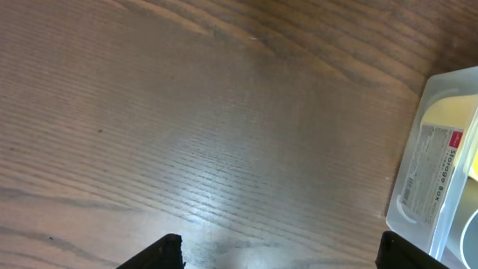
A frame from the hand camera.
**From this vantage point, how far off is the container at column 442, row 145?**
About 8.8 in

**From the wrist camera, does the container show up left or right of the gripper?**
Right

